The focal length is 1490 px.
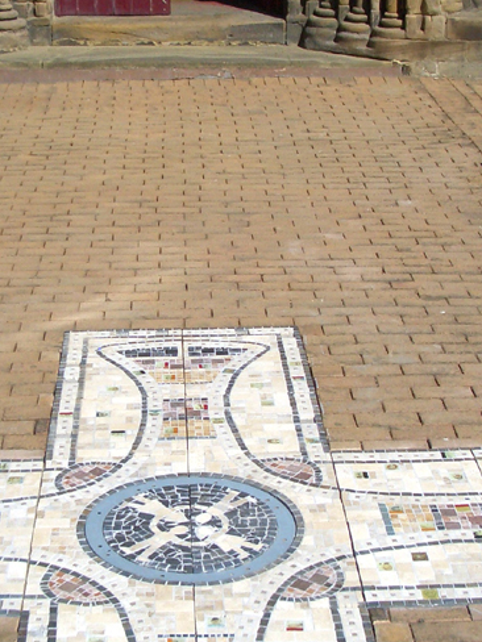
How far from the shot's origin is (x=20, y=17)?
11.9 meters

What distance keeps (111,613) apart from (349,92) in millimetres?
6963

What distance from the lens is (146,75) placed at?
11.5 meters

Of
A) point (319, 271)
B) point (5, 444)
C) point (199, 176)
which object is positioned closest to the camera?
point (5, 444)

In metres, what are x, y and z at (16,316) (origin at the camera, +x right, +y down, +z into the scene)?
(-1.07, -0.02, 7.03)

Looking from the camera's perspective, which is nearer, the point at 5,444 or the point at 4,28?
the point at 5,444

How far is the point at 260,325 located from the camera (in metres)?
6.90

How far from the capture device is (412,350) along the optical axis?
6.71 meters

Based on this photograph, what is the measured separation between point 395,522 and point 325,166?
4354 mm

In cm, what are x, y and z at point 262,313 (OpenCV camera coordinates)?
(10, -3, 703)

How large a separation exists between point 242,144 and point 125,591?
5343 mm

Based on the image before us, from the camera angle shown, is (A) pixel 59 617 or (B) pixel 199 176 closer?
(A) pixel 59 617

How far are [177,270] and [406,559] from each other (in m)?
2.86

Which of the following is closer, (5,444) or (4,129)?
(5,444)

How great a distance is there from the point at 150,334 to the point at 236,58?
213 inches

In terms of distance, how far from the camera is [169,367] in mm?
6441

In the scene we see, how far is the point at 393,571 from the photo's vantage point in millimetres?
4988

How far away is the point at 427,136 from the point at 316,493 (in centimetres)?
503

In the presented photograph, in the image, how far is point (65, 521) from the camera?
5.25 metres

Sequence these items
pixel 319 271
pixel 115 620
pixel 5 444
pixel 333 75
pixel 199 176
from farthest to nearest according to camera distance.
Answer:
pixel 333 75, pixel 199 176, pixel 319 271, pixel 5 444, pixel 115 620

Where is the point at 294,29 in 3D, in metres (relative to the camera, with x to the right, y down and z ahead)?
(0.43, -2.38, 12.05)

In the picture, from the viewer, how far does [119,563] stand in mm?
4994

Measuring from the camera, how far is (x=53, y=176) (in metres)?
9.07
